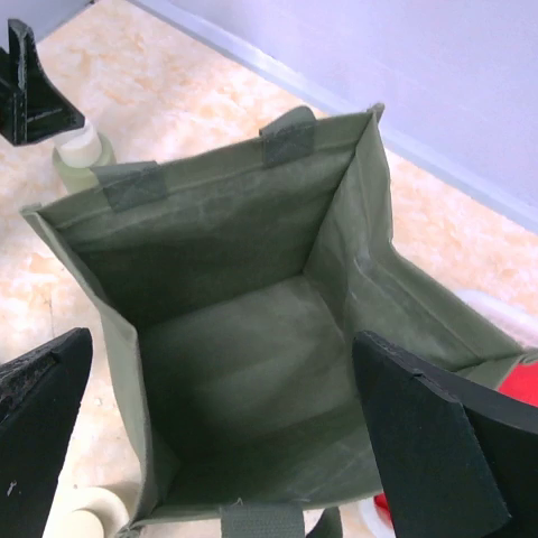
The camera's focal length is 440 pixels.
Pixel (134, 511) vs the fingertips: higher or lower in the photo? Lower
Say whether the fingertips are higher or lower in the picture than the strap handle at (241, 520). Higher
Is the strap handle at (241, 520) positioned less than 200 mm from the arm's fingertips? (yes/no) Yes
